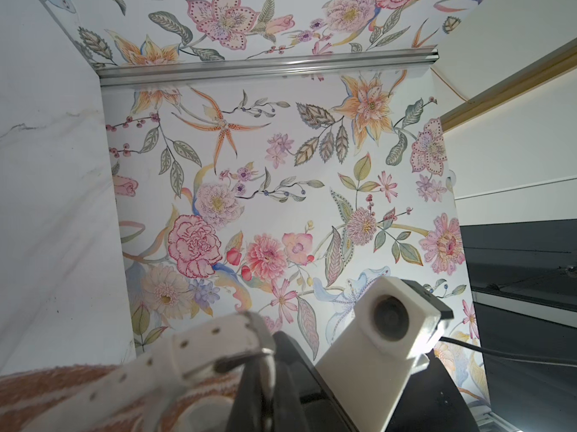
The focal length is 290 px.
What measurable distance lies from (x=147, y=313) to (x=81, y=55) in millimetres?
540

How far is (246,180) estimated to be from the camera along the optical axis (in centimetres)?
76.6

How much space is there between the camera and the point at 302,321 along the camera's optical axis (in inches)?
30.29

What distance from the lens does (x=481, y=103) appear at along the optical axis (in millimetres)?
1922

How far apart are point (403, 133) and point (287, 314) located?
0.61 metres

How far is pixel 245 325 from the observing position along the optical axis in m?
0.09

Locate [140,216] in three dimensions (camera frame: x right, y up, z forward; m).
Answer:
(-0.370, -0.001, 0.698)

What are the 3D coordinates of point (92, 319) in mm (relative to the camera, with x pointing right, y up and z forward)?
(-317, -156, 445)

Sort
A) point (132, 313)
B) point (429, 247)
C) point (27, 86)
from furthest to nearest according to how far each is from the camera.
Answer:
point (429, 247) → point (132, 313) → point (27, 86)

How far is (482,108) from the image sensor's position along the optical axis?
1.93 m

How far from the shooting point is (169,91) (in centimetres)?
74.0

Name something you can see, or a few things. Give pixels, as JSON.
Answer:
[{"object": "white strap", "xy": [145, 368]}]

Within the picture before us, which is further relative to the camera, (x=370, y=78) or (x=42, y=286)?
(x=370, y=78)

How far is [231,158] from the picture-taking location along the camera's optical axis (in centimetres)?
76.3

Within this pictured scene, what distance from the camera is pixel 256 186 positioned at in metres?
0.77

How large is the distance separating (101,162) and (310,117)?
0.54 meters

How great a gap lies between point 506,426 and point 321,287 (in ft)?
2.07

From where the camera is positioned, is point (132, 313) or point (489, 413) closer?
point (132, 313)
